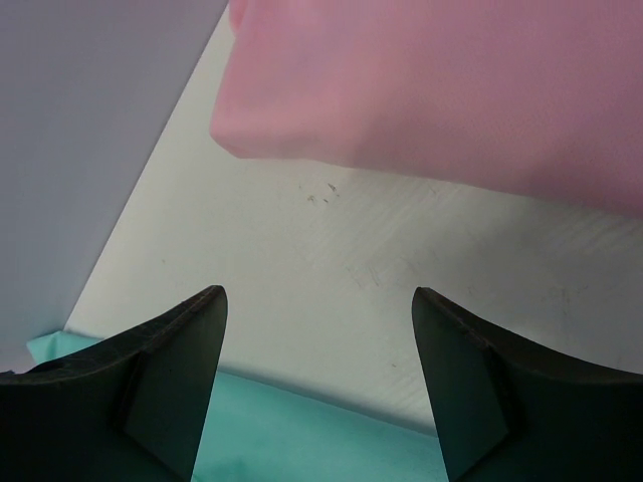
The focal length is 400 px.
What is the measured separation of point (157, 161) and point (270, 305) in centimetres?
18.8

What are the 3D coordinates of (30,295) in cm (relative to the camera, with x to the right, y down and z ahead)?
(-33.1, 6.4, 44.9)

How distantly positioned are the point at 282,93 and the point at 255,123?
0.02 metres

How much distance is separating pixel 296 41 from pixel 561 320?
0.16 m

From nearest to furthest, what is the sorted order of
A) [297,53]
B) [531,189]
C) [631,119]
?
1. [631,119]
2. [531,189]
3. [297,53]

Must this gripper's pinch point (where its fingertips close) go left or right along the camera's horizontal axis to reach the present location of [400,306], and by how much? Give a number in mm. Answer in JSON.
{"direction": "right", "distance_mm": 42}

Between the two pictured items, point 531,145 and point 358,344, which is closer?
point 531,145

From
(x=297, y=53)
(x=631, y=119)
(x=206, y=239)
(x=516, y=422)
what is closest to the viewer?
(x=516, y=422)

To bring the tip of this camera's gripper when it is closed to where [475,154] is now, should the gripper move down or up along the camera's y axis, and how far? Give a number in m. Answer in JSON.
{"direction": "up", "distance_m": 0.048}

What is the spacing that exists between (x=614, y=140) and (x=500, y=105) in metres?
0.03

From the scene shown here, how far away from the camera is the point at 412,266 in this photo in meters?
0.19

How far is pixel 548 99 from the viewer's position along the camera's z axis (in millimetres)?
119

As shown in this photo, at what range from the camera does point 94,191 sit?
37.3 centimetres

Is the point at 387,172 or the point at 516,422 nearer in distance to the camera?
the point at 516,422

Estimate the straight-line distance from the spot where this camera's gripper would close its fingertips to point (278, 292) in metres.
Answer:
0.10

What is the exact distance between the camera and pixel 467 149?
0.449 ft

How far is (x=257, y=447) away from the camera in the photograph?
10.16 inches

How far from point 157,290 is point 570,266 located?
1.036 feet

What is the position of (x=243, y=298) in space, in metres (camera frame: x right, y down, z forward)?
(-0.051, 0.040, 0.269)

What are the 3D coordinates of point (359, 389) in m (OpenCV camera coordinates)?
(0.021, 0.078, 0.206)

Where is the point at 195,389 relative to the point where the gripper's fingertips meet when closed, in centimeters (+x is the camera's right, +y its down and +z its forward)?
(-3.3, 2.5, -3.5)

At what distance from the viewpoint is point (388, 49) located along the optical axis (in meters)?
0.15

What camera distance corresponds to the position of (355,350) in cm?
20.8

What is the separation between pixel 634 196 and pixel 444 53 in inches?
2.94

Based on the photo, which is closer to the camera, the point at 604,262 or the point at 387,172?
the point at 604,262

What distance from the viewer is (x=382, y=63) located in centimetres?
15.1

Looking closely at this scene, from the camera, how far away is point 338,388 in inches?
8.46
